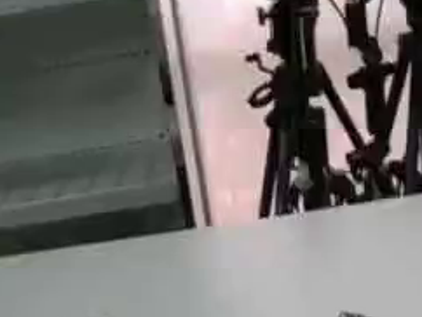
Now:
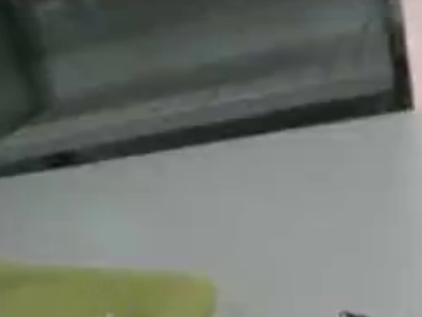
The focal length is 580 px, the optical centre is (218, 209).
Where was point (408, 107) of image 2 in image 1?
[191, 218]
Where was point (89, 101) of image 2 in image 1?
out of view
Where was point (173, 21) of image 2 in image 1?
out of view
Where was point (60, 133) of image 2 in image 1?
out of view
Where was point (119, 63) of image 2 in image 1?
out of view
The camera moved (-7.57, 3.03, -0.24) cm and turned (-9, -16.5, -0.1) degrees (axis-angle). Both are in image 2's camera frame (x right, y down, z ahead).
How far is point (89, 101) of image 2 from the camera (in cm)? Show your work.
Same point in image 1: out of view, so can't triangulate
Depth ≈ 146.1 cm
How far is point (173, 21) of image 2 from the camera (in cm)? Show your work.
Same point in image 1: out of view, so can't triangulate
Depth ≈ 141.7 cm
